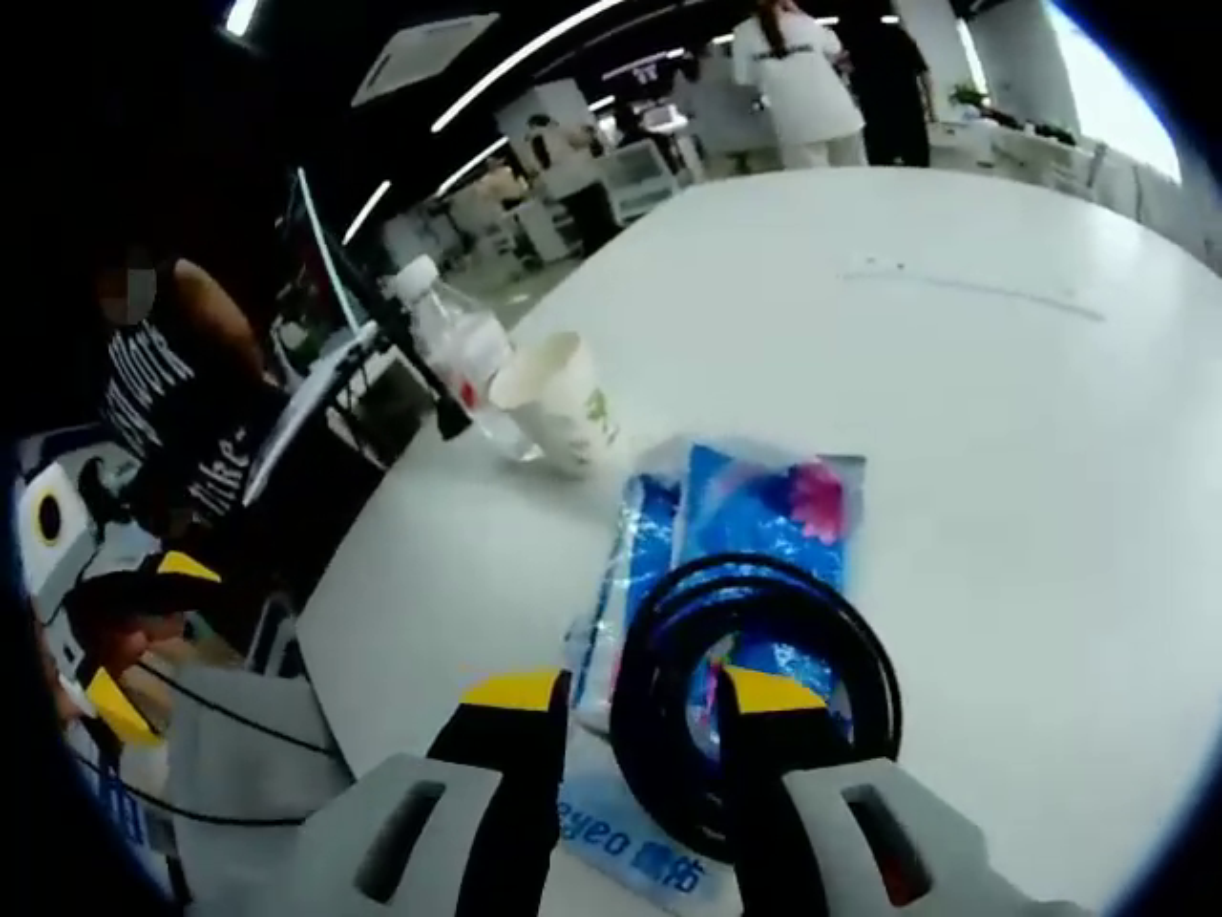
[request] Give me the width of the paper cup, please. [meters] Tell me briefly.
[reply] Close to 0.056 m.
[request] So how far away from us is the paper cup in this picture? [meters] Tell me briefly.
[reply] About 0.218 m.
